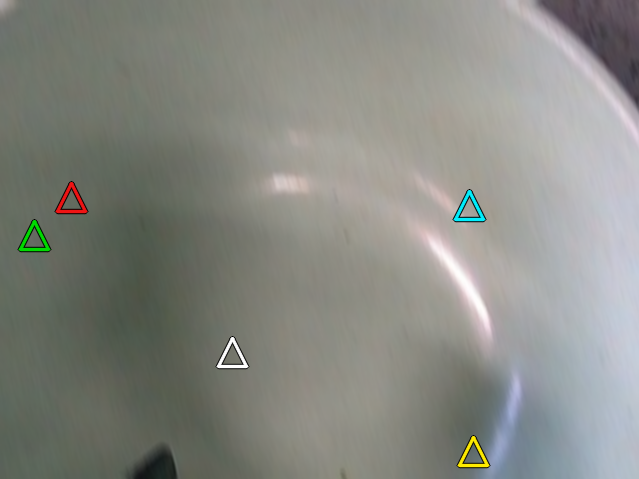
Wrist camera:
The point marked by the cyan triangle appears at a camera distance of 5.6 inches.
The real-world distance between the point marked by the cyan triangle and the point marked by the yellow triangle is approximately 2.1 inches.
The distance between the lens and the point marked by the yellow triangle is 5.8 inches.
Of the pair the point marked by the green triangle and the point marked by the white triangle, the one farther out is the point marked by the white triangle.
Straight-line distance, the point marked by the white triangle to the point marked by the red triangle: 1.8 inches.
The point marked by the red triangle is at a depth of 5.4 inches.
